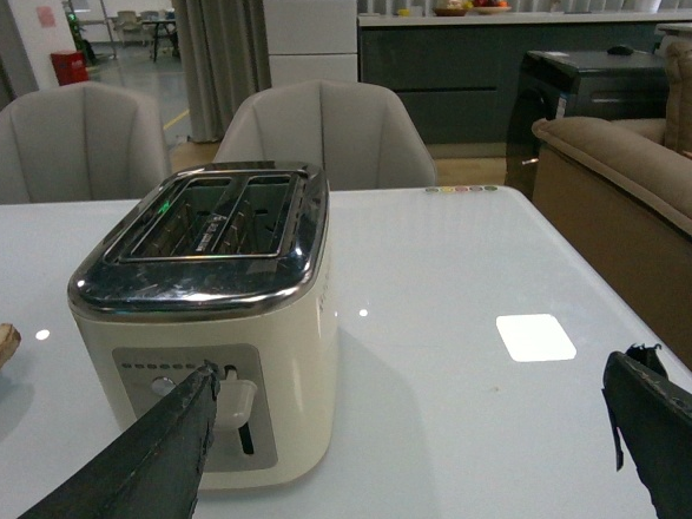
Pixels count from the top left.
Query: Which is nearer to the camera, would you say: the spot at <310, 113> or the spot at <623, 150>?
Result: The spot at <310, 113>
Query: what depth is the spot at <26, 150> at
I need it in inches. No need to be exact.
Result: 41 in
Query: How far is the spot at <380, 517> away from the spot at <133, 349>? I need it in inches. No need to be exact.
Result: 8 in
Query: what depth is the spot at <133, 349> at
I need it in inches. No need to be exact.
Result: 10 in
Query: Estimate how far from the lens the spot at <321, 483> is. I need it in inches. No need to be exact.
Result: 15 in
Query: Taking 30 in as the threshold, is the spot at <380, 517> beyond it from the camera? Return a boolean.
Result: False
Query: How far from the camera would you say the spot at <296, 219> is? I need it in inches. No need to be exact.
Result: 13 in
